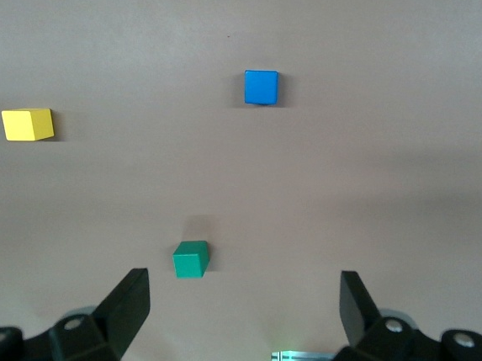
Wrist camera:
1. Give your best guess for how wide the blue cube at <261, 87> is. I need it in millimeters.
Best guess: 53 millimeters.
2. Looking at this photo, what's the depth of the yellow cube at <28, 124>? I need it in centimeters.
53.1 centimeters, roughly.
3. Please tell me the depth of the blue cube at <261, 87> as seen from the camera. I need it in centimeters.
Estimated at 49.8 centimeters.
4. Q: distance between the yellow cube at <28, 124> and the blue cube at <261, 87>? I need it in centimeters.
Somewhere around 39.0 centimeters.
